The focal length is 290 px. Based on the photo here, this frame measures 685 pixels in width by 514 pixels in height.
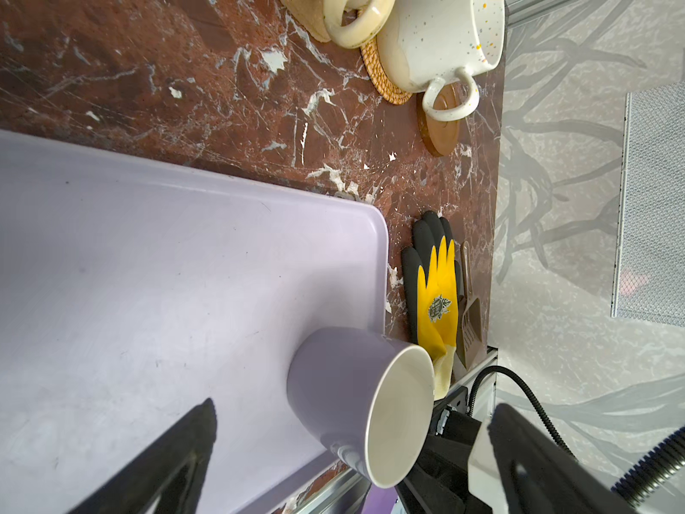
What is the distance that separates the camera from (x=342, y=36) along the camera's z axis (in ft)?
0.61

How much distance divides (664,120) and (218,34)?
0.69 meters

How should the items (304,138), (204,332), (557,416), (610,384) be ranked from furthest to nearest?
(557,416) > (610,384) > (304,138) > (204,332)

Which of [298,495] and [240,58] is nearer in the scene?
[240,58]

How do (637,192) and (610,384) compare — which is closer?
(637,192)

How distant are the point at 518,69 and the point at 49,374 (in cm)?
88.1

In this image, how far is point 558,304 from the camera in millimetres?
603

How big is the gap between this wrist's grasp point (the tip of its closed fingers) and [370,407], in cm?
8.5

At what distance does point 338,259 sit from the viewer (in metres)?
0.27

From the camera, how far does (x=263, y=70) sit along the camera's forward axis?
205mm

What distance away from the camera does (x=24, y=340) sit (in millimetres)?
129

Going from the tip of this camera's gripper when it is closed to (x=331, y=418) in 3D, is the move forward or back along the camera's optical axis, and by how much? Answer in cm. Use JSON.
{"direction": "forward", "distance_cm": 9.8}

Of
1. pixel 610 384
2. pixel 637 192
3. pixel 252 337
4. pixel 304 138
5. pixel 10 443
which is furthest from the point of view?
pixel 610 384

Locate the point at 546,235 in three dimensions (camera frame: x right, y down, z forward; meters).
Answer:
(0.449, -0.045, 0.619)

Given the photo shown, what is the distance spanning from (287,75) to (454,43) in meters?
0.14

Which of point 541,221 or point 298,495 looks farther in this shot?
point 541,221

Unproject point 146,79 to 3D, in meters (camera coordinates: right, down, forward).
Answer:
(-0.104, -0.088, 0.157)

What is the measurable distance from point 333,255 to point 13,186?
19.0 cm

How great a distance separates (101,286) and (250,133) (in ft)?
0.40

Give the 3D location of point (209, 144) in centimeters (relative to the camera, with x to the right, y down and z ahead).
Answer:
(-8.2, -6.6, 18.2)

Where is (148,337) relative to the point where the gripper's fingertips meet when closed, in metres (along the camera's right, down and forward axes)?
(-0.109, -0.009, 0.068)

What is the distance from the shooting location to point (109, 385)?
0.15m

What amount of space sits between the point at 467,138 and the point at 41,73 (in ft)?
1.65

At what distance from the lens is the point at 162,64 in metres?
0.16

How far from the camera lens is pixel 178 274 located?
0.562ft

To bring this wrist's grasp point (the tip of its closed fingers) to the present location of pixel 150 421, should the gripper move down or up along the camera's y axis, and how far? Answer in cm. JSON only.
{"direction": "down", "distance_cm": 3.5}

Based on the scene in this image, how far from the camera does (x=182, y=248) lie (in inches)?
6.76
